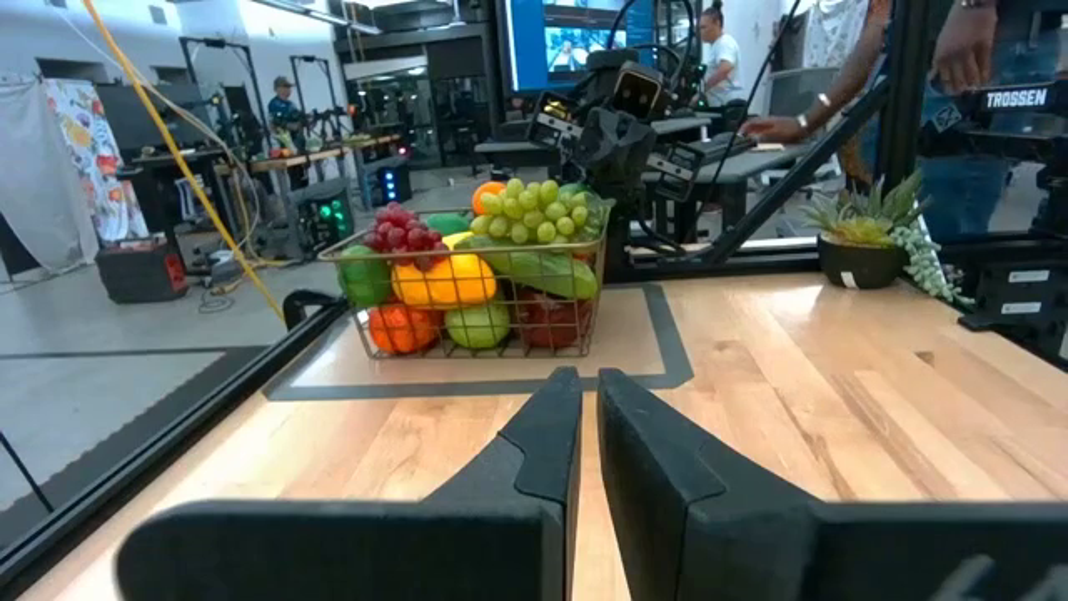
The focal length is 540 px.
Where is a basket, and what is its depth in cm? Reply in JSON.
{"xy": [503, 301], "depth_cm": 53.9}
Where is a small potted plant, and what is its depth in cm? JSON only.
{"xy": [858, 219], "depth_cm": 64.1}
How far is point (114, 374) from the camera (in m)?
2.70
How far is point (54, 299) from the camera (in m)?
4.11
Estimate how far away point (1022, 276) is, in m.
0.69
